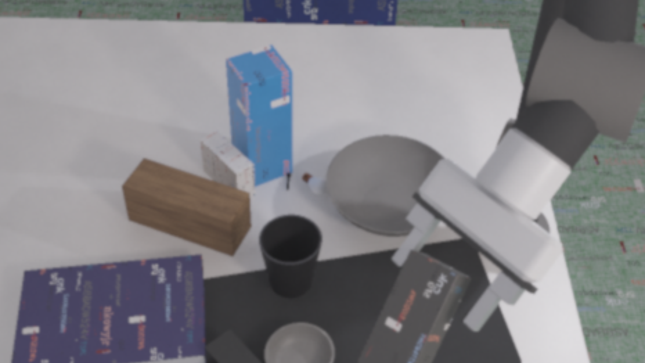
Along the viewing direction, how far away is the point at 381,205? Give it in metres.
1.30m
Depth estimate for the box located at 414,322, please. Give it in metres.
0.74m
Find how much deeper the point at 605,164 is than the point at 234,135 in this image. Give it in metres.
1.18m
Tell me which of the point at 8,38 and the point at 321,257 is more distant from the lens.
The point at 8,38
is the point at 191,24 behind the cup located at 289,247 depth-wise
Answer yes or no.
Yes
